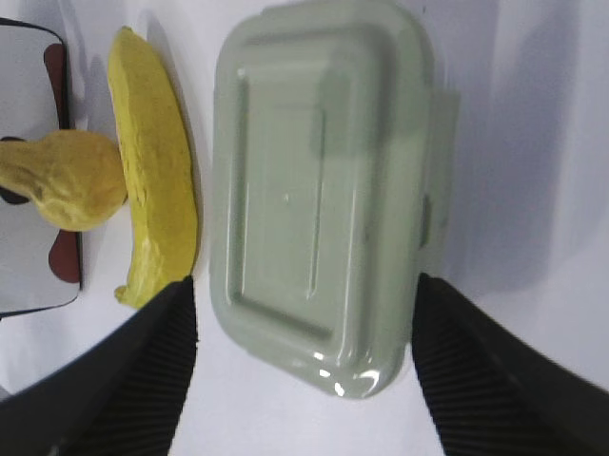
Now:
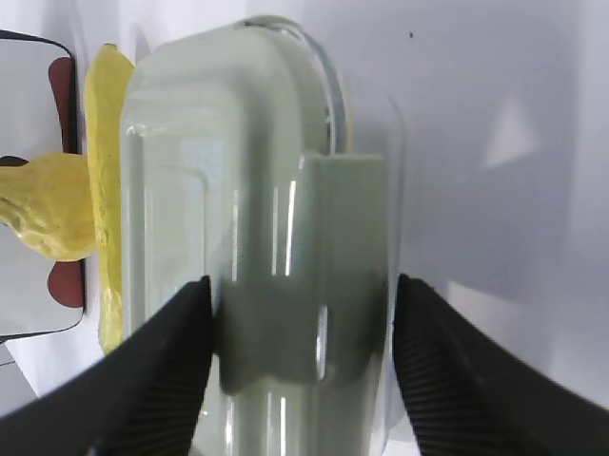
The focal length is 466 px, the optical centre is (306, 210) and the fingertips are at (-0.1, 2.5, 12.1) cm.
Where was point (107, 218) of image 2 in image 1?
[144, 177]
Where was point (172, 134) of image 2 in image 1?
[287, 79]
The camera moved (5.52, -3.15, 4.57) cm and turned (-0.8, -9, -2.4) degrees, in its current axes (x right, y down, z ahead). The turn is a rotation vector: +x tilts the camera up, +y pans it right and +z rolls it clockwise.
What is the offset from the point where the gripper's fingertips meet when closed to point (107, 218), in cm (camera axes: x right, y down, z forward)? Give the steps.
Same point in image 1: (144, 177)
Lens distortion: small
Corrected for the turn = (144, 177) rotated by (0.8, 9, 2.4) degrees = (224, 167)
Parallax in x = 224 - 107 = 117 px
Pixels from centre = 224 - 306 = -82 px
Depth = (focal length × move right - pixels from centre × move ahead) / parallax = (466 × 5.52 - (-82) × 4.57) / 117 = (2572.32 - (-374.74)) / 117 = 2947.06 / 117 = 25.2 cm
Right of the camera = (x - centre x) × depth / focal length = (107 - 306) × 25.2 / 466 = -10.8 cm
Down from the camera = (y - centre y) × depth / focal length = (218 - 210) × 25.2 / 466 = 0.4 cm
Offset = (right, down, depth) - fingertips = (-10.8, 0.4, 25.2) - (-0.1, 2.5, 12.1) = (-10.7, -2.1, 13.1) cm
If I closed now, would that point be between the fingertips? no
